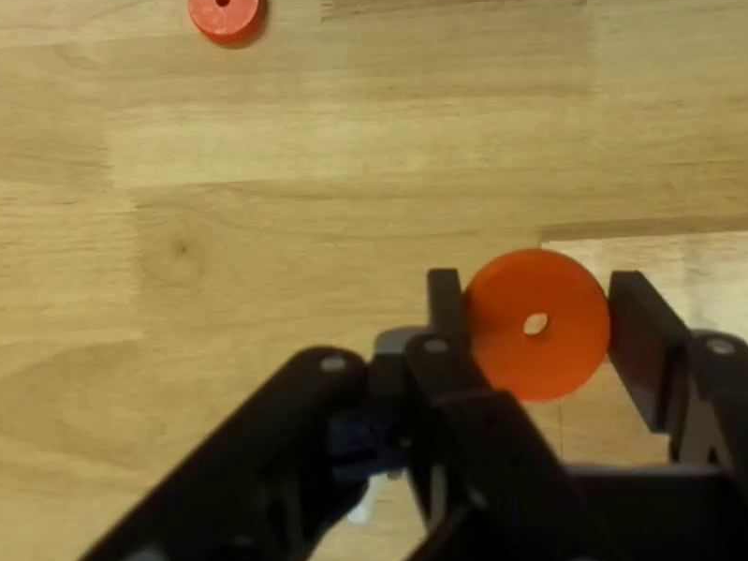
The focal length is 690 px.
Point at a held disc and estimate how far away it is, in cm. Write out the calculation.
Position in the image: (536, 366)
Edges: (532, 248), (546, 401)
Span in pixels = √((546 - 532)² + (401 - 248)²) = 154 px
Physical span ≈ 3.7 cm
Distance from the camera = focal length · physical span / span in pixels = 690 · 3.7 / 154 = 16.6 cm
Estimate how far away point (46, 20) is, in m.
0.353
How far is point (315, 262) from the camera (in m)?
0.336
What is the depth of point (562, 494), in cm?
8.0
